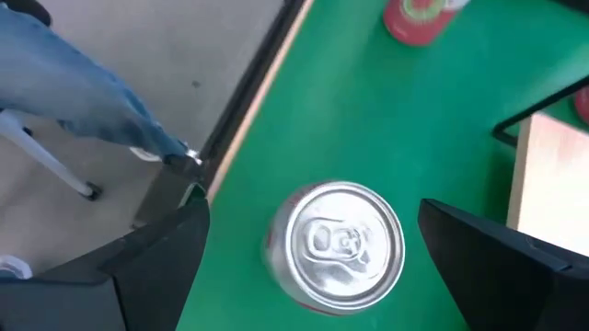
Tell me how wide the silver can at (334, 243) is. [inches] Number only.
2.3
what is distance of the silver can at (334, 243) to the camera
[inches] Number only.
5.0
